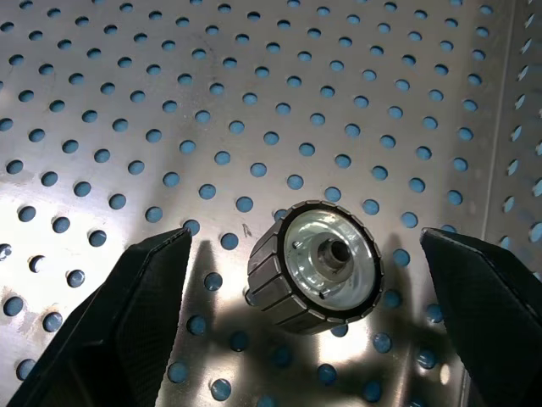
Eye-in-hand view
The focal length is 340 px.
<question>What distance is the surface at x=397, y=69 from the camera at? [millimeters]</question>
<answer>159 mm</answer>
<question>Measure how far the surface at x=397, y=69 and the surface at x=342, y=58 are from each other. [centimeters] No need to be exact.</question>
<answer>3 cm</answer>
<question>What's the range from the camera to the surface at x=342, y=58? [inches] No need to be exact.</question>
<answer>6 in</answer>
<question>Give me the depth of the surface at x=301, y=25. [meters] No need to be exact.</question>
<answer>0.17 m</answer>
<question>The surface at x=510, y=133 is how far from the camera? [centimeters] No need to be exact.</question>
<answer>15 cm</answer>
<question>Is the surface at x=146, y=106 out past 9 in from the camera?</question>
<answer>no</answer>
